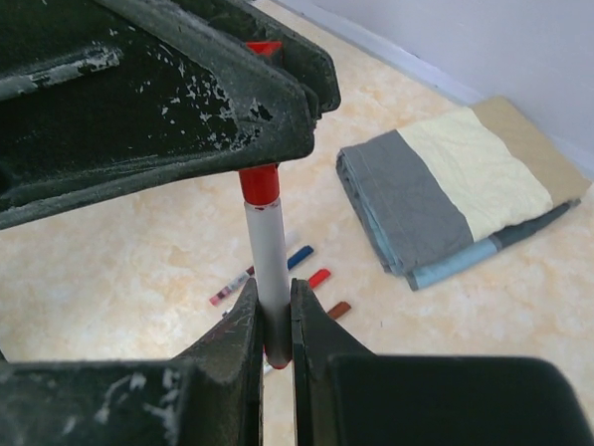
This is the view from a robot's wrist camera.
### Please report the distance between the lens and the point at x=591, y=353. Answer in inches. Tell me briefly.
17 in from the camera.

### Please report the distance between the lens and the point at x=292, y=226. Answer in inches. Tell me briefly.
21 in from the camera.

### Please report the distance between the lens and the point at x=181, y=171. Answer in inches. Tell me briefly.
3 in from the camera.

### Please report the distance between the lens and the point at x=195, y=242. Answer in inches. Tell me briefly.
21 in from the camera.

